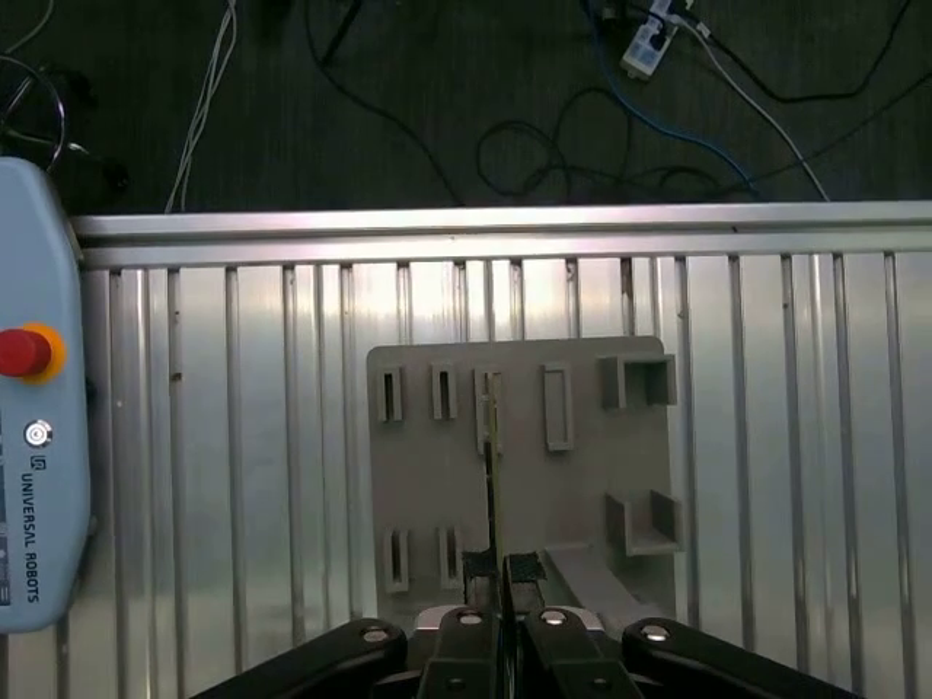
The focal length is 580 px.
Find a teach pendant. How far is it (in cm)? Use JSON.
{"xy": [37, 482], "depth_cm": 35.2}
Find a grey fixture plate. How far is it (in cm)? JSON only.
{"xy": [439, 482], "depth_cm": 39.3}
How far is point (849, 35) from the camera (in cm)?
130.5
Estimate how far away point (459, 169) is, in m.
1.246
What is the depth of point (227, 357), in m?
0.401
